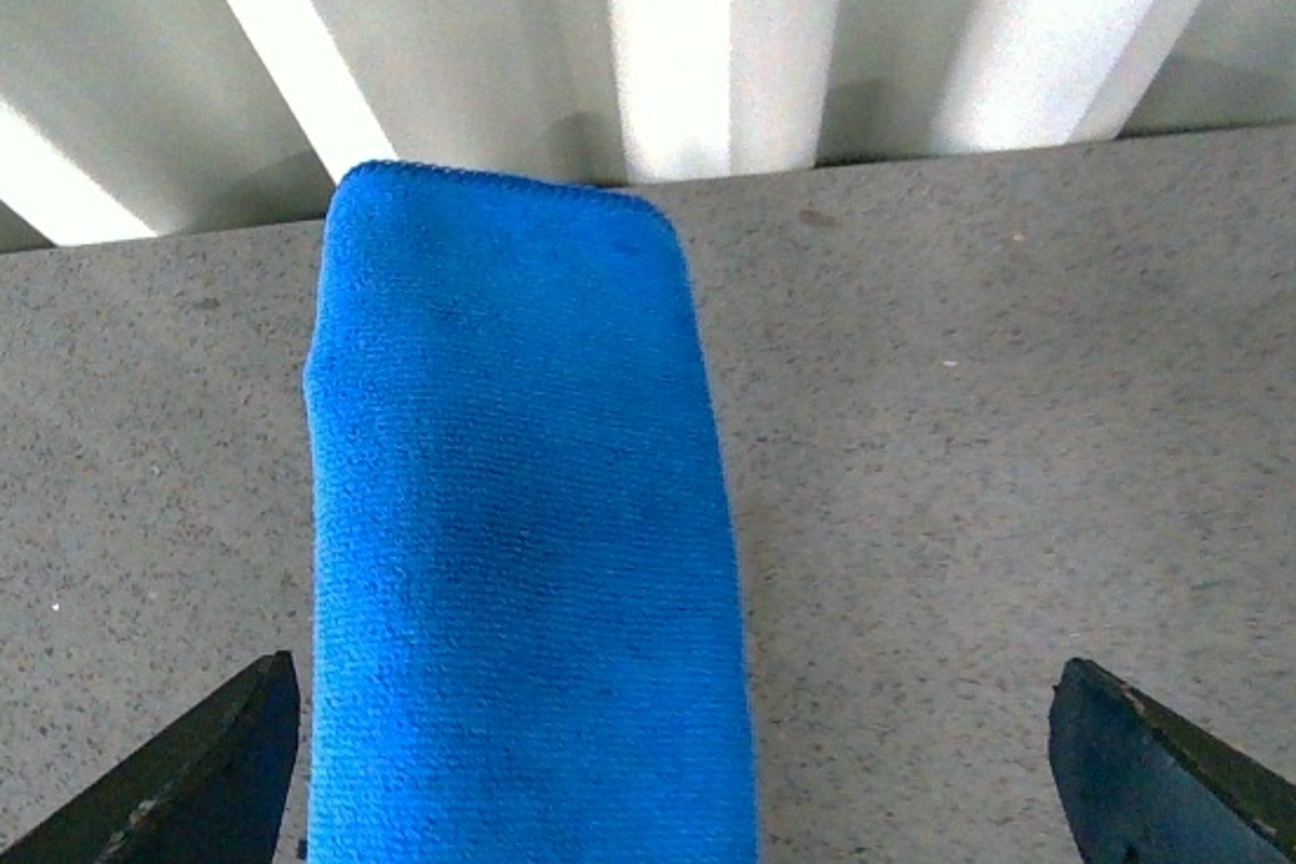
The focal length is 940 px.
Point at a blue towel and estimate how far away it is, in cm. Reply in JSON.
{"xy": [536, 818], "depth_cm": 19.9}
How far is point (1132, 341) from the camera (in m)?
0.379
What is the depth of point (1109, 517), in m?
0.354
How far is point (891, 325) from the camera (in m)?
0.397
